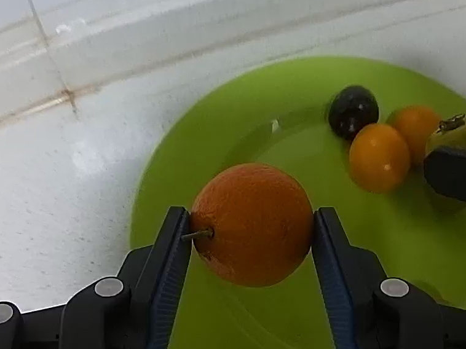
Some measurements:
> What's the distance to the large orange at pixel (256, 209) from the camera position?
10.5 cm from the camera.
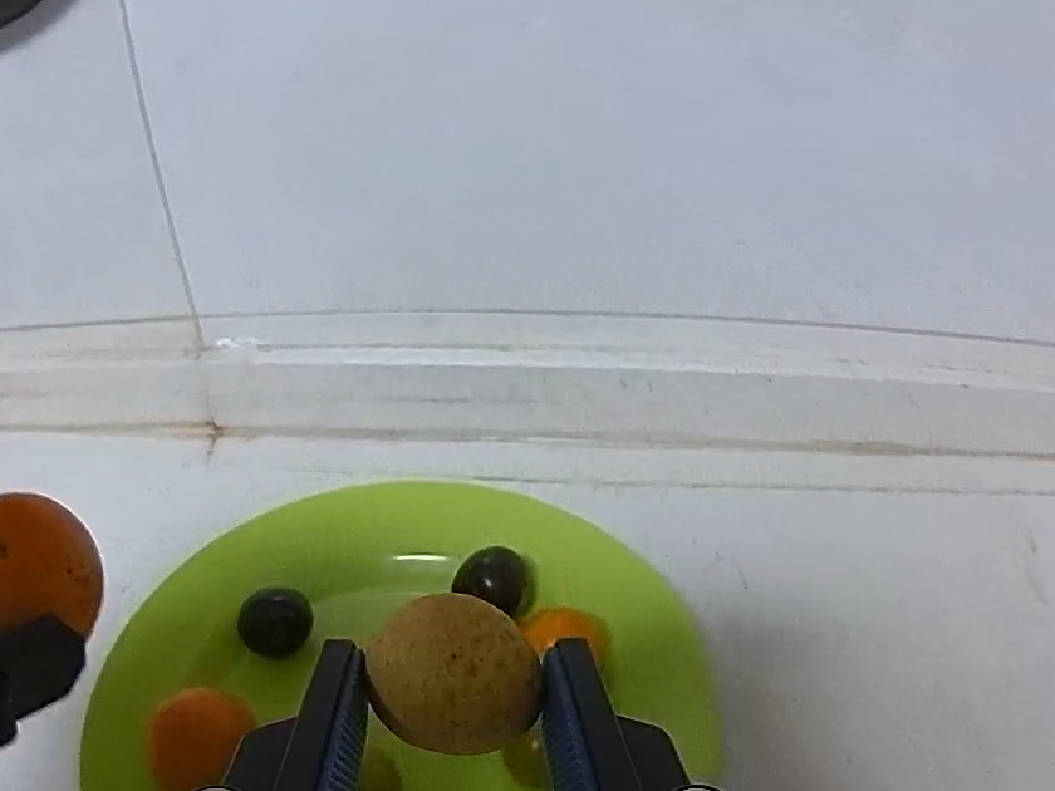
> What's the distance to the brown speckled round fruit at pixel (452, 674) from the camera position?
10.4 cm from the camera.
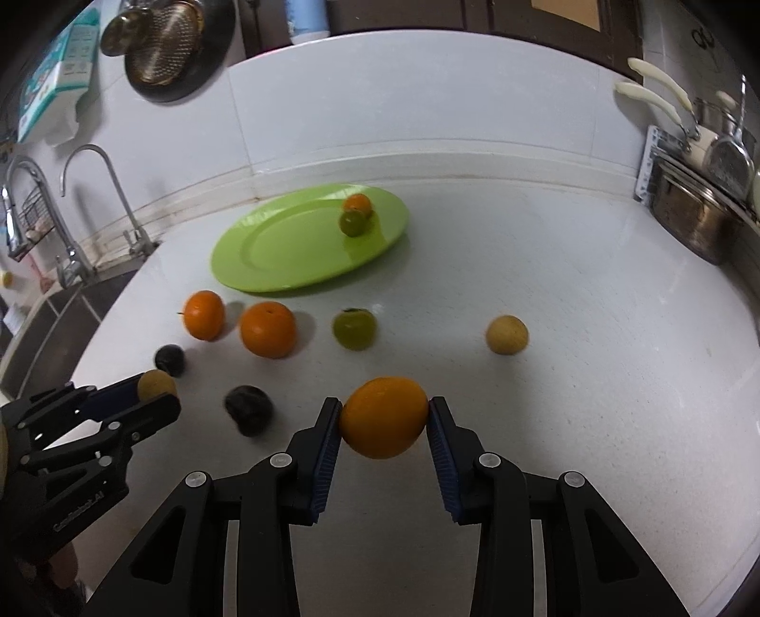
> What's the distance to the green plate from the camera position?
29.6 cm from the camera.
